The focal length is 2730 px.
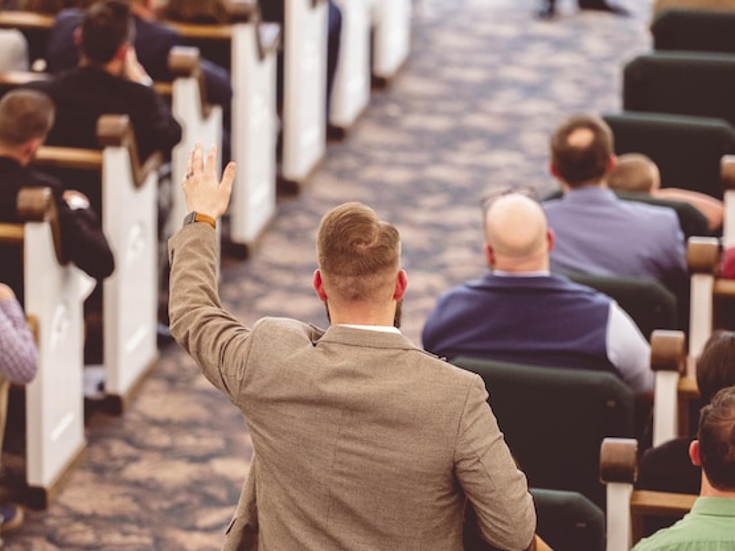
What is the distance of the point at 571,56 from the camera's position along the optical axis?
1612 centimetres

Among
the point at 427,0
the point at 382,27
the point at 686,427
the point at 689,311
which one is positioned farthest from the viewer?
the point at 427,0

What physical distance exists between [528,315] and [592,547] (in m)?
1.53

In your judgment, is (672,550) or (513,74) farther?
(513,74)

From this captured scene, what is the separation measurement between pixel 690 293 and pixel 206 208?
3.51 metres

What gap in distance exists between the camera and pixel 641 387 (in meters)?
6.93

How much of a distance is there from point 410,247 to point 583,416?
539cm

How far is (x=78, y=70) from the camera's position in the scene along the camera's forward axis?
9.06 meters

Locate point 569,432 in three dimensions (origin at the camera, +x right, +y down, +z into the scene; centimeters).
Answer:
(46, 36, 617)

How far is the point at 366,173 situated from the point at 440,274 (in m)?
1.90

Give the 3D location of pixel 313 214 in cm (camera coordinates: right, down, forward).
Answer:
(-23, -27, 1198)

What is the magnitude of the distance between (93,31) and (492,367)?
10.3 feet

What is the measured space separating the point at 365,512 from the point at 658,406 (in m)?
2.10

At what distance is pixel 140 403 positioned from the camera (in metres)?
9.17

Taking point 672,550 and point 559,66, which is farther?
point 559,66

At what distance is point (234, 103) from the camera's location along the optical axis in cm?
1089

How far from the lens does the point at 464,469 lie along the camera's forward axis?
4.21 m

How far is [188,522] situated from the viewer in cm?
792

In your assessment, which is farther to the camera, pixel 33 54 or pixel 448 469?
pixel 33 54

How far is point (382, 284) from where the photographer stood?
4.33 meters

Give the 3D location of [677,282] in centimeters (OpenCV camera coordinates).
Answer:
(93, 2, 816)

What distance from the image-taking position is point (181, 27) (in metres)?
10.8

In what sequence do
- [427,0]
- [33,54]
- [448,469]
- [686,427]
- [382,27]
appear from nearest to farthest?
[448,469]
[686,427]
[33,54]
[382,27]
[427,0]
